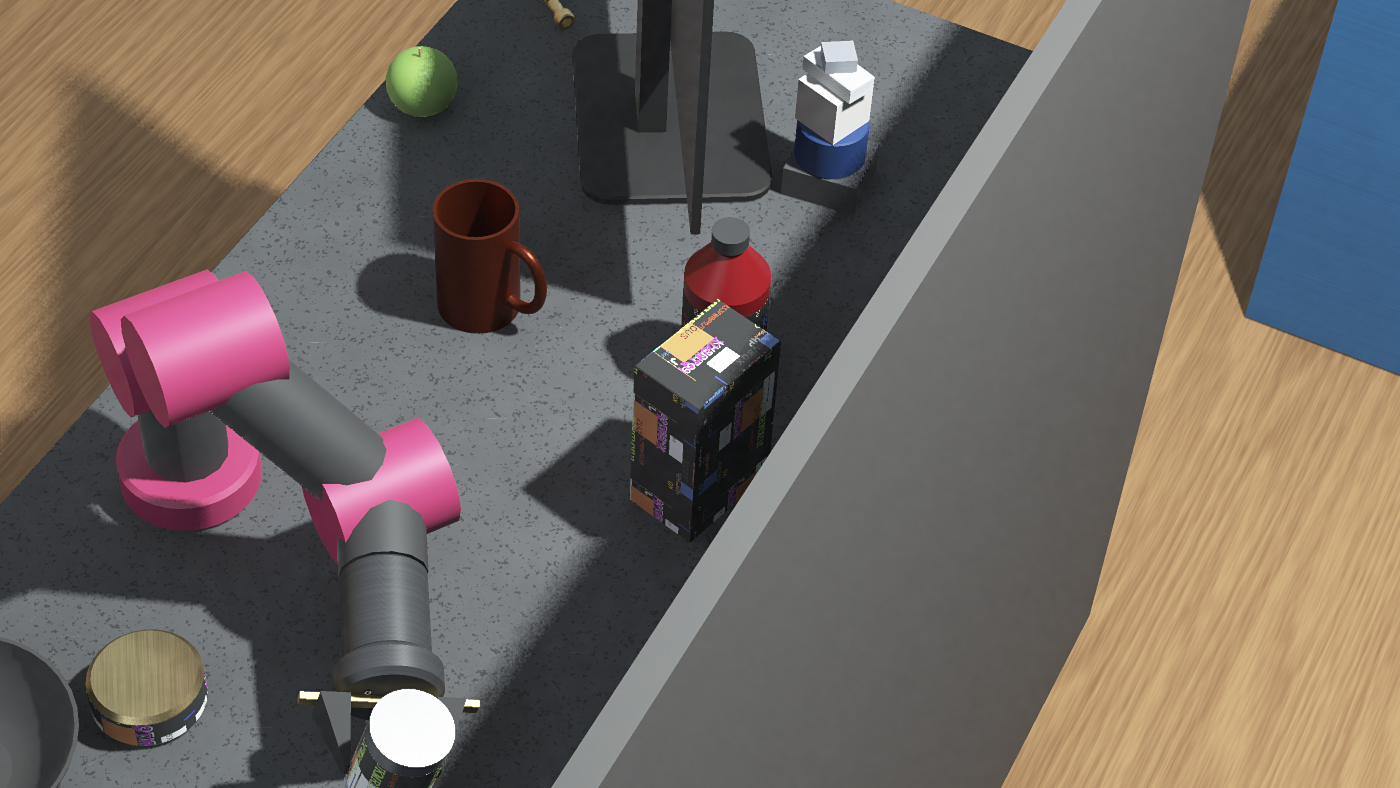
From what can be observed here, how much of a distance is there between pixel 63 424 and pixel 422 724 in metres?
1.498

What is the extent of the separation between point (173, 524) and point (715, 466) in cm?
42.3

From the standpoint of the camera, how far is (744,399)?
1.951 metres

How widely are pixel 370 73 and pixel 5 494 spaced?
2.752 feet

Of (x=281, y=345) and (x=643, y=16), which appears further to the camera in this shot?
(x=643, y=16)

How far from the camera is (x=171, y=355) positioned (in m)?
1.760

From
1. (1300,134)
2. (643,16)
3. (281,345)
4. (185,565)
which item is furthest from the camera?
(1300,134)

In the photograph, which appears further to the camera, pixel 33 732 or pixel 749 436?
pixel 749 436

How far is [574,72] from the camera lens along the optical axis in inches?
92.98

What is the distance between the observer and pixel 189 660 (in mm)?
1882

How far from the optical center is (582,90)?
7.691 ft

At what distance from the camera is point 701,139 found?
79.37 inches

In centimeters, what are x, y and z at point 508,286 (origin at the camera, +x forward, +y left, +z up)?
(212.9, 15.9, 8.9)

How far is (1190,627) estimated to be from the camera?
9.725ft

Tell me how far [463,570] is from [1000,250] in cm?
54.9

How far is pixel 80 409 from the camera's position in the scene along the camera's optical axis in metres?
3.110

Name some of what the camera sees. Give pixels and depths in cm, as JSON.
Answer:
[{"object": "box", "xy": [702, 419], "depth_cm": 191.2}, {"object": "mug", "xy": [481, 257], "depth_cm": 208.7}]

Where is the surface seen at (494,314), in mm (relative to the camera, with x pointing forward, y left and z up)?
(2142, 171, 66)
